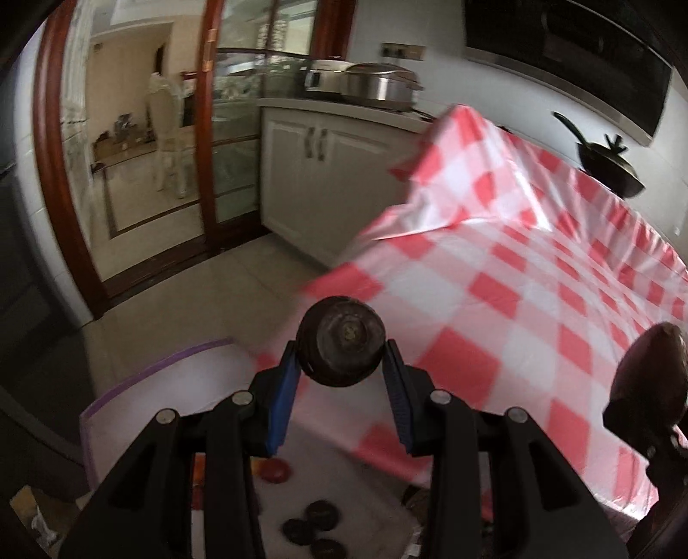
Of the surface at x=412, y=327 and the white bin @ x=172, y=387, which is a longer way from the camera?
The white bin @ x=172, y=387.
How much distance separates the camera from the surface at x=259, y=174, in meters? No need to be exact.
1.34 meters.
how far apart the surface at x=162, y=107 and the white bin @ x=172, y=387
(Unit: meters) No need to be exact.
2.23 meters.
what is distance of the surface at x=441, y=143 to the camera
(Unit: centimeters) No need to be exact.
28 centimeters.
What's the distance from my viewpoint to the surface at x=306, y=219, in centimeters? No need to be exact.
116 centimeters.
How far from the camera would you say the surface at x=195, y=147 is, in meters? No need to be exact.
1.02 meters.
